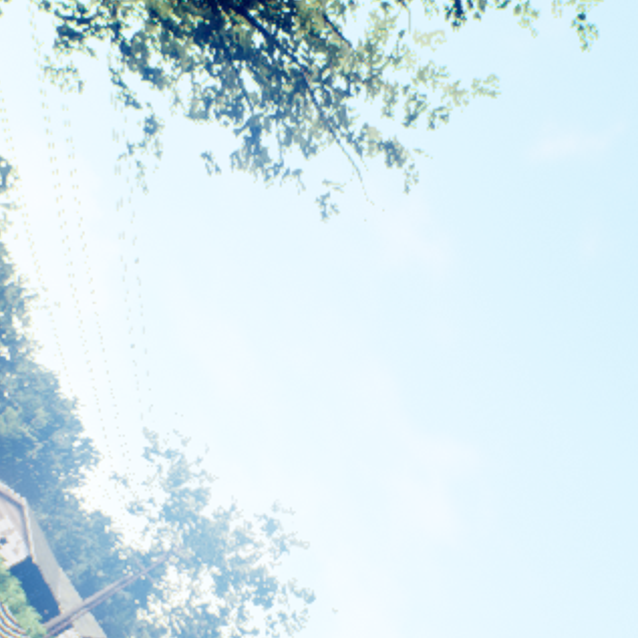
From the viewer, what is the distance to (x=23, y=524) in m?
55.9

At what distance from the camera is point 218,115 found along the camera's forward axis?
22266 mm

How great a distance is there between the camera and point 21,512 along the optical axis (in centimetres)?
5680

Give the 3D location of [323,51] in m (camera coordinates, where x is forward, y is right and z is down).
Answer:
(19.91, 0.04, -7.10)

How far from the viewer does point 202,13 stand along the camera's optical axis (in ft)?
67.7

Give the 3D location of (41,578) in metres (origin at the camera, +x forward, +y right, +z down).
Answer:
(57.45, -27.06, 25.44)

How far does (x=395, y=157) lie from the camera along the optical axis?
2152cm

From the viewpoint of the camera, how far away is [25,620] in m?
39.3

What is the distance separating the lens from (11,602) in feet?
131

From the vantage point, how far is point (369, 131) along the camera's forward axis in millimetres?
22538

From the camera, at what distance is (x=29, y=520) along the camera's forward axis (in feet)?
183
